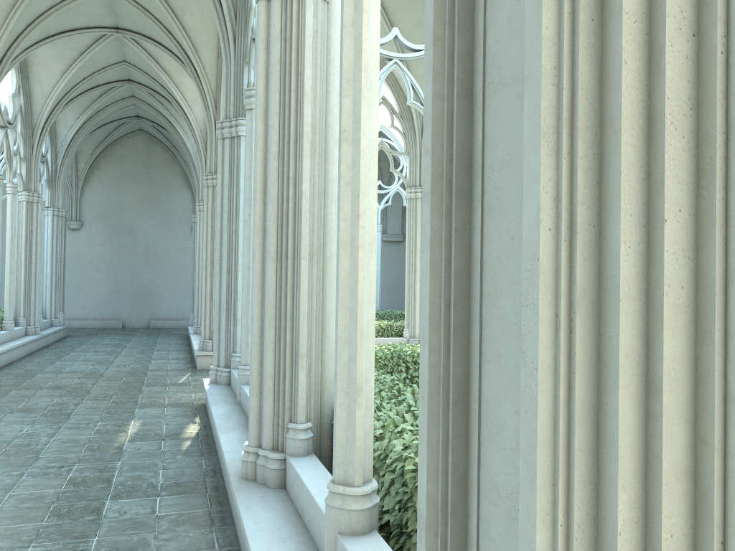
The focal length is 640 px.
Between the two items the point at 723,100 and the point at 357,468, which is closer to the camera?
the point at 723,100

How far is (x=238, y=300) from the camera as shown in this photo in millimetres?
8784

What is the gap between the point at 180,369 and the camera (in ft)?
42.9

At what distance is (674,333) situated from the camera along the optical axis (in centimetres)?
83

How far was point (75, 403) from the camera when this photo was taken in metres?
9.16

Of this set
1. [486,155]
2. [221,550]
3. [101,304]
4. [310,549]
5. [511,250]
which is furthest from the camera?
[101,304]

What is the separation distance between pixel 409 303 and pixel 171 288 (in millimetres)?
13753

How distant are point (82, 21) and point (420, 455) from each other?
50.5 ft

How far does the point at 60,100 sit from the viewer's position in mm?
16883

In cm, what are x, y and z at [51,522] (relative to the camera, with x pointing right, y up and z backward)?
(-229, -179, -461)

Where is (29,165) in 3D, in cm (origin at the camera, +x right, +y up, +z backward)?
(-876, 286, -1651)

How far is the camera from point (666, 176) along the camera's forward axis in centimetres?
83

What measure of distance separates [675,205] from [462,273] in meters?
0.50

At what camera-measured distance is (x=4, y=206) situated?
23652 millimetres

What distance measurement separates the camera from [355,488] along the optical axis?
2.99 meters

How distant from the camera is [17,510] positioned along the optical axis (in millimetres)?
4846

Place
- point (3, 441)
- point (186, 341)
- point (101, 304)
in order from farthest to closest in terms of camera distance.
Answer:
point (101, 304)
point (186, 341)
point (3, 441)

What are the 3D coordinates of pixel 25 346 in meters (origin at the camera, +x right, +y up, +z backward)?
(-8.07, -1.69, -15.03)

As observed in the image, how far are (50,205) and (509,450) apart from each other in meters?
21.2

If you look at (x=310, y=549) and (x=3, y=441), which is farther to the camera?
(x=3, y=441)

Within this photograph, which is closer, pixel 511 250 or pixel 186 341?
pixel 511 250

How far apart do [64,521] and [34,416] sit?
4163 millimetres

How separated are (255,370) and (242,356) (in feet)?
9.79
